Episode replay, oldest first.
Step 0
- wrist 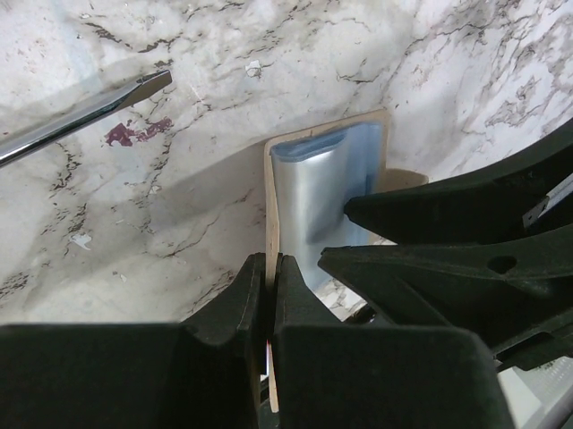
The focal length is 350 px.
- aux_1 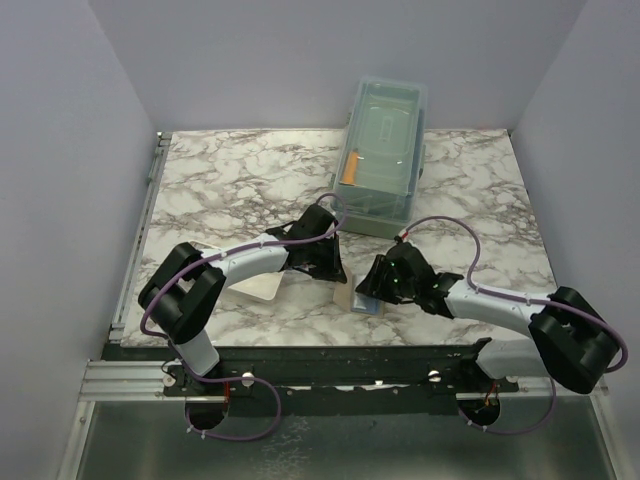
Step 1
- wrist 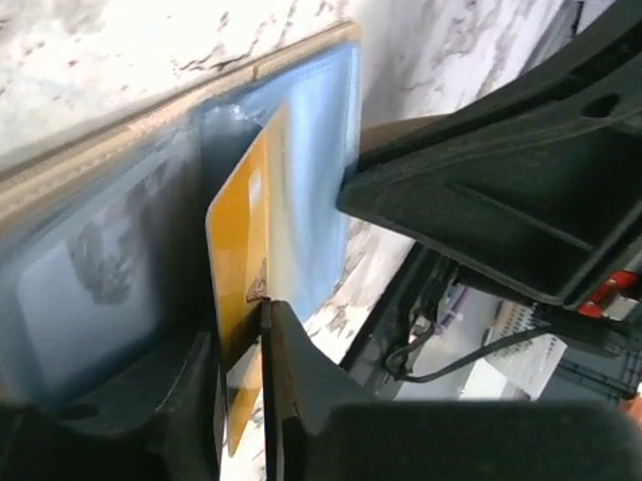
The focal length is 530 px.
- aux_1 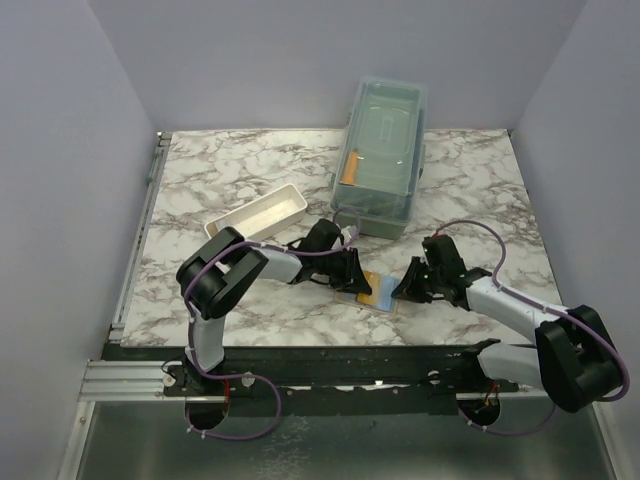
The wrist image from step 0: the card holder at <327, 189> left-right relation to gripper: right
